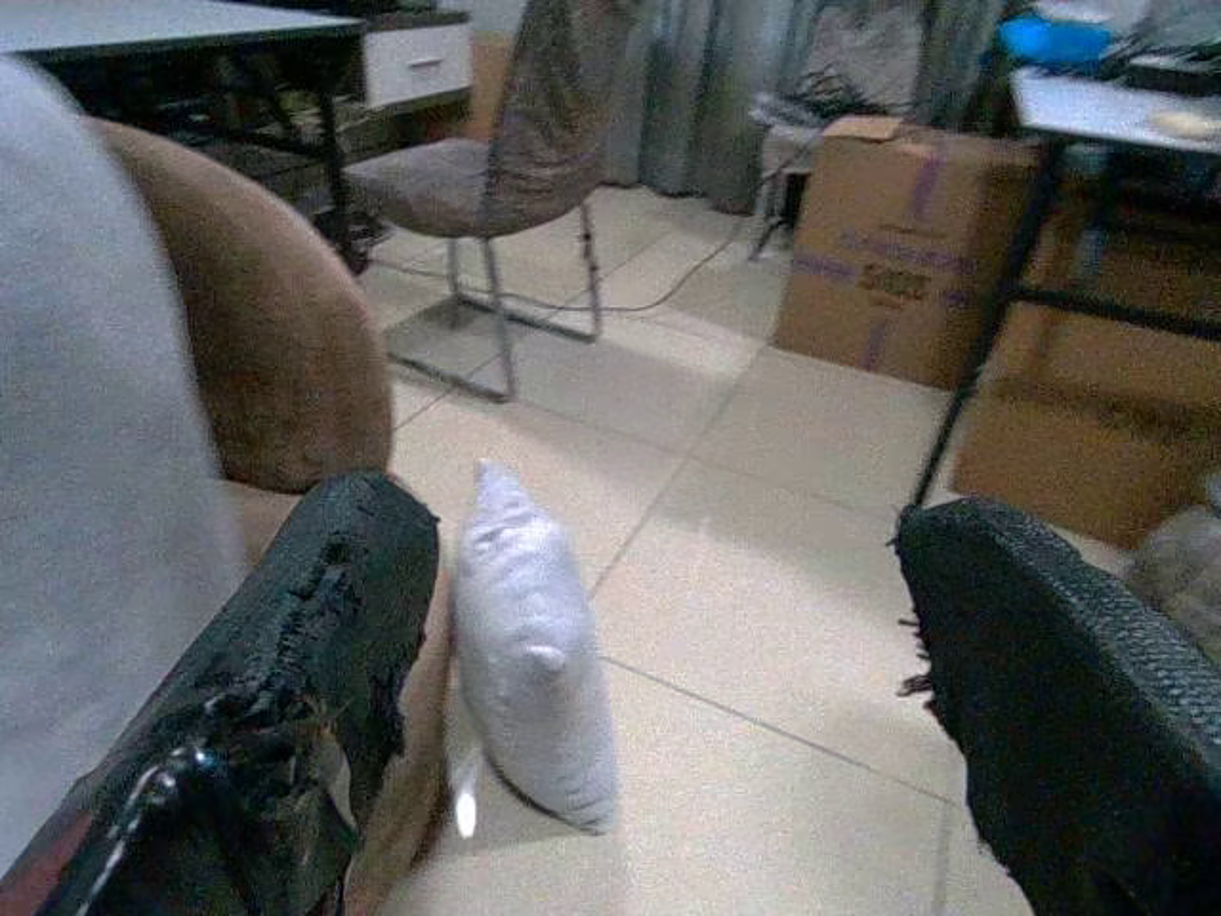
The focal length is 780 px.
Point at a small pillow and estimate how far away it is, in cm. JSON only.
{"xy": [523, 619], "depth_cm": 69.1}
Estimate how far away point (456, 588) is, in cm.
75.9
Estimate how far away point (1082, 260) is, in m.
1.089
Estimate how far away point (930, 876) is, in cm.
89.2
